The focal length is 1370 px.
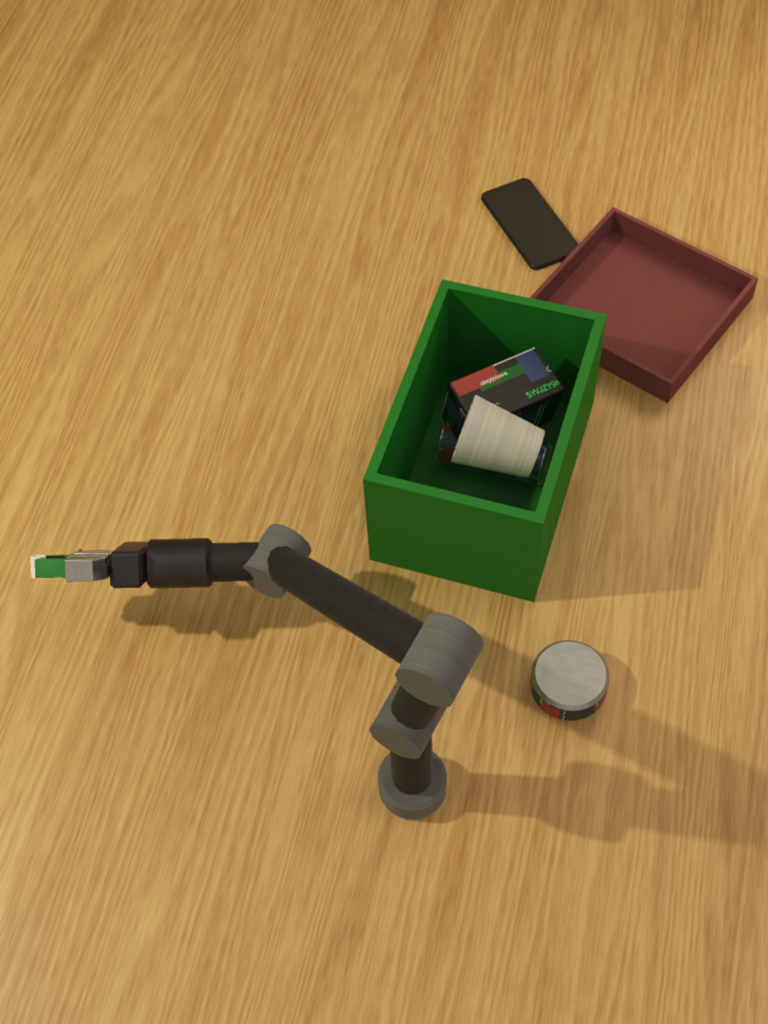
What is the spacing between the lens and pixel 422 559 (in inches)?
62.26

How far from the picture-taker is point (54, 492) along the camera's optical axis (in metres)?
1.689

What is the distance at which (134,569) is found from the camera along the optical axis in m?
1.452

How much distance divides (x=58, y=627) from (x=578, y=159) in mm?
996

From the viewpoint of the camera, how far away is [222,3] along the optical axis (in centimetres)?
219.2

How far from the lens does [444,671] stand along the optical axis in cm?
114.4

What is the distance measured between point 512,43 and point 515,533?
38.83 inches

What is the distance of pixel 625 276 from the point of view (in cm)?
184.5

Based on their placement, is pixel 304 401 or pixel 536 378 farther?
pixel 304 401

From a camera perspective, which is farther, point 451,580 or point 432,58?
point 432,58

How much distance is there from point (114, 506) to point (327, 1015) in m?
0.660

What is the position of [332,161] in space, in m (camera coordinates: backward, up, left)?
(-1.988, 0.508, 0.075)

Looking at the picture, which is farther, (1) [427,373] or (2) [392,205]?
(2) [392,205]

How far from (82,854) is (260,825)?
0.618ft

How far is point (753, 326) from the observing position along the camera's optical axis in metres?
1.794

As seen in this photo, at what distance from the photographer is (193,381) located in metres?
1.776

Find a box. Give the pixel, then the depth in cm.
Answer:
(507, 390), 159.6 cm

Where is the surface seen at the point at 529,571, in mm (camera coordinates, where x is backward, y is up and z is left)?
(-1529, -66, -162)

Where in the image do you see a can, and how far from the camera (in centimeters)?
[569, 680], 148.9 centimeters
